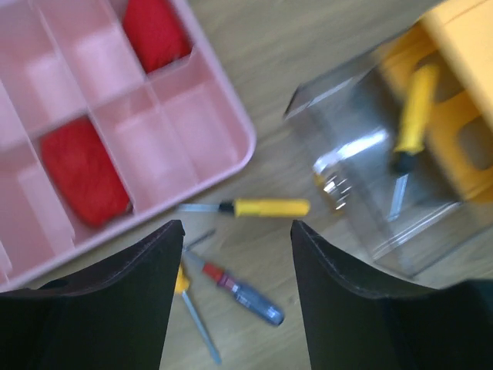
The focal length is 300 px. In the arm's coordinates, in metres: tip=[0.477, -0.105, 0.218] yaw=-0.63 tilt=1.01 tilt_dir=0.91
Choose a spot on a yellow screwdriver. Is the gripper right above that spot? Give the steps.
Yellow screwdriver: at (263, 206)
Going straight down, the gripper lands at: (233, 228)
Gap right in the image ≈ 0.032 m
Gap up in the image ≈ 0.023 m
Image right, in the arm's axes = (cos(yaw), sin(yaw)) = (cos(-0.63), sin(-0.63)) = (0.808, -0.589)
Image up, in the arm's axes = (-sin(yaw), cos(yaw)) = (0.589, 0.808)
Move = gap right × image right + gap up × image up = 0.032 × (0.808, -0.589) + 0.023 × (0.589, 0.808) = (0.039, 0.000) m
Target = tip + move = (0.477, -0.105) + (0.039, 0.000) = (0.516, -0.105) m
Distance to move = √(0.039² + 0.000²) = 0.039 m
Lined up (within 0.02 m)? 0.039 ≥ 0.02, so no
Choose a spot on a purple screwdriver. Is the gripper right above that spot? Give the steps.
Purple screwdriver: at (246, 291)
Going straight down, the gripper lands at: (233, 228)
Gap right in the image ≈ 0.014 m
Gap up in the image ≈ -0.067 m
Image right, in the arm's axes = (cos(yaw), sin(yaw)) = (cos(-0.63), sin(-0.63)) = (0.808, -0.589)
Image up, in the arm's axes = (-sin(yaw), cos(yaw)) = (0.589, 0.808)
Move = gap right × image right + gap up × image up = 0.014 × (0.808, -0.589) + (-0.067) × (0.589, 0.808) = (-0.028, -0.062) m
Target = tip + move = (0.477, -0.105) + (-0.028, -0.062) = (0.449, -0.167) m
Distance to move = √((-0.028)² + (-0.062)²) = 0.068 m
Lined up (within 0.02 m)? 0.068 ≥ 0.02, so no
